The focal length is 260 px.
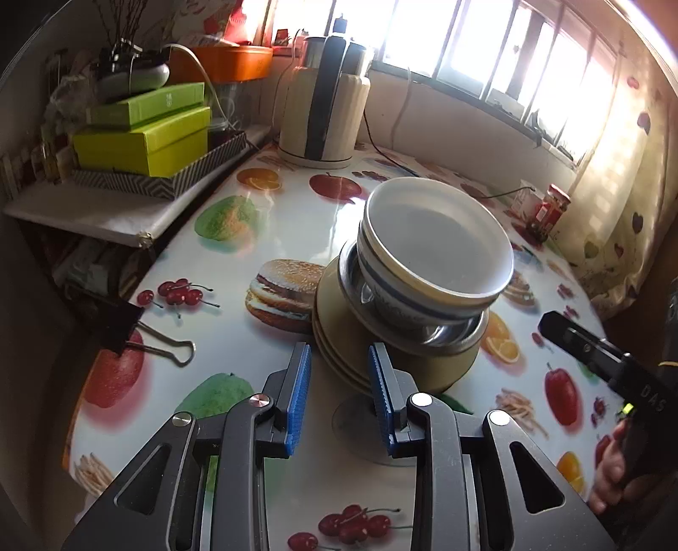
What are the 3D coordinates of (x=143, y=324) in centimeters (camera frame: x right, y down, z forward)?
(-16.6, 3.5, 17.7)

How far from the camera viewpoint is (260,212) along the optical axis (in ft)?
0.998

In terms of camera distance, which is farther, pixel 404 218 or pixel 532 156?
pixel 532 156

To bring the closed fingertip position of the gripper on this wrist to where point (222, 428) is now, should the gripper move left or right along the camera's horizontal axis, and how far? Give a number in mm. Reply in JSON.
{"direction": "left", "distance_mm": 34}

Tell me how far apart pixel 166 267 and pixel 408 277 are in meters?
0.228

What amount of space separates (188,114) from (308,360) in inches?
15.79

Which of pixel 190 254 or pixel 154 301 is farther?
pixel 190 254

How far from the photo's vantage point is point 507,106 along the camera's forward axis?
47.9cm

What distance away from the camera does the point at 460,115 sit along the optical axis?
1.648 feet

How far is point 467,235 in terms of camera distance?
18.9 cm

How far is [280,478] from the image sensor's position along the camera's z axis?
0.435ft

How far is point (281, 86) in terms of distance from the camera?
0.481 m

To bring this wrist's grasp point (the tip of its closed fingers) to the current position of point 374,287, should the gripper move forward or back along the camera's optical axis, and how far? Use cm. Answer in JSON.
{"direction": "forward", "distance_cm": 2.4}

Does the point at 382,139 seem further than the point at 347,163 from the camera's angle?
Yes

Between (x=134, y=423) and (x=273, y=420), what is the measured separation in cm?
15.0

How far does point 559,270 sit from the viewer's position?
41.0 cm

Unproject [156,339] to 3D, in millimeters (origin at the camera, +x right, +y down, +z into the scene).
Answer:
(-149, 45, 174)

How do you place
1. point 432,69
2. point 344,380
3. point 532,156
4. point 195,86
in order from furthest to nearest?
point 532,156
point 432,69
point 195,86
point 344,380

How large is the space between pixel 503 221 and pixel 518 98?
1.492ft

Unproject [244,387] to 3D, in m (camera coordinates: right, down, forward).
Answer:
(-0.068, 0.075, 0.171)

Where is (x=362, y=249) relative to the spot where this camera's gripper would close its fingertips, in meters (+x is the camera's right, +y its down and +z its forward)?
(0.015, -0.056, 0.025)

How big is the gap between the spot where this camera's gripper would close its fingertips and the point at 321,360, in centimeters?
7.4

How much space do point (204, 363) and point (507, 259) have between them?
0.235 meters

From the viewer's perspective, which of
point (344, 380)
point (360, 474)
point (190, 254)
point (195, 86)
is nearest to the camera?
point (360, 474)

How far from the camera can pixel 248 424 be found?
0.210 ft

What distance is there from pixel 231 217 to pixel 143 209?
142mm

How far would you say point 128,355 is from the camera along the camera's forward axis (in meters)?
0.157
